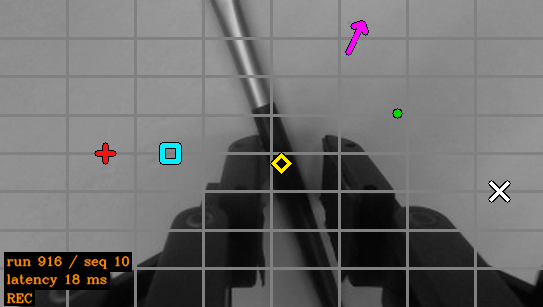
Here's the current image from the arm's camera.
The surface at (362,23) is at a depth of 0.108 metres.
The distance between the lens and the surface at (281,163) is 0.109 metres.
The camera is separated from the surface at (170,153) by 0.108 metres.
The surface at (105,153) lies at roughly 0.106 metres from the camera.
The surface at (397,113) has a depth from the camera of 0.113 metres.
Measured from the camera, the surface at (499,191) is 0.119 metres away.
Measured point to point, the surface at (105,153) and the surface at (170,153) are 0.021 metres apart.
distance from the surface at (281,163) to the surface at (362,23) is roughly 0.051 metres
